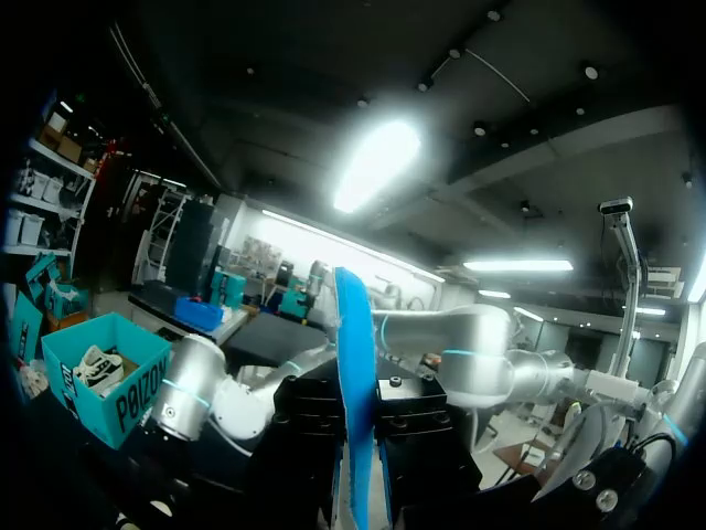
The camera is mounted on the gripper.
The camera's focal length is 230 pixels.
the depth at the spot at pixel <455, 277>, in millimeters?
Close to 6477 mm.
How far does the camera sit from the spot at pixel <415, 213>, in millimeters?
Looks like 4200 mm.
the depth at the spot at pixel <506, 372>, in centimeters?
Its depth is about 32.4 cm.
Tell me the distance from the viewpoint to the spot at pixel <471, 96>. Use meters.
Around 1.514 m.
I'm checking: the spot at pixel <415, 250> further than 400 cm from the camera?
Yes
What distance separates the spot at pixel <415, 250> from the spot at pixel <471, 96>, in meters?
I'd say 4.695 m.
